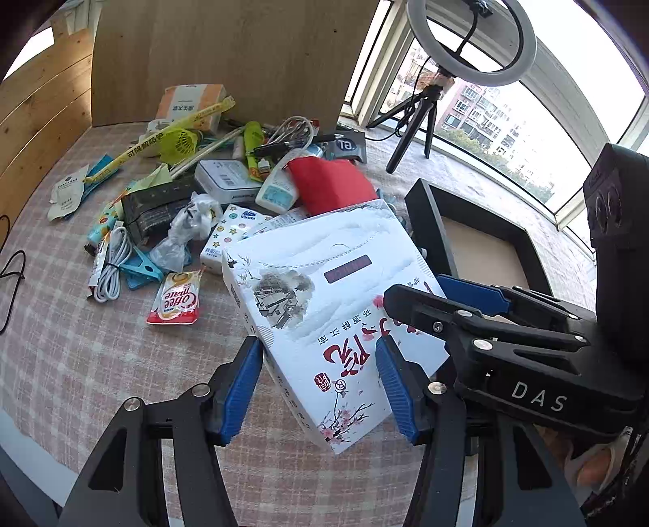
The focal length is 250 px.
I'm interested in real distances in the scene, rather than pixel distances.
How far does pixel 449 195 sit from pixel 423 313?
1.032 feet

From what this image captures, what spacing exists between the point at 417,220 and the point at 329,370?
27.5cm

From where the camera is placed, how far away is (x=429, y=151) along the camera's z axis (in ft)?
1.526

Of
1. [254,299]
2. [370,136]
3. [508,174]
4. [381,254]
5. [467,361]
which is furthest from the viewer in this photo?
[508,174]

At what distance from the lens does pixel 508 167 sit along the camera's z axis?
0.555 metres

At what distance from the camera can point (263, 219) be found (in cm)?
24.9

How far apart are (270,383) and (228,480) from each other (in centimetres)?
10.2

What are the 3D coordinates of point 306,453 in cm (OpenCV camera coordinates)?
(-1.2, 15.6, 17.7)

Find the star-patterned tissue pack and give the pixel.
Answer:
(227,239)

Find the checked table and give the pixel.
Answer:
[81,357]

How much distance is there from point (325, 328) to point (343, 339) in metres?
0.011

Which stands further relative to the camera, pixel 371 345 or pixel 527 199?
pixel 527 199

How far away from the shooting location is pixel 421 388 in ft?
0.242

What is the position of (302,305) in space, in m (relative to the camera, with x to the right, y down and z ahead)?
(-0.008, 0.014, 0.117)

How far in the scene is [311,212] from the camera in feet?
0.909

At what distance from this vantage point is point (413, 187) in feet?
1.093

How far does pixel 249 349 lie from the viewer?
9.9 cm

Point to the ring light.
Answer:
(471, 45)

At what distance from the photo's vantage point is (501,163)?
0.548 metres

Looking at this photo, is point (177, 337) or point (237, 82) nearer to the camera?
point (177, 337)
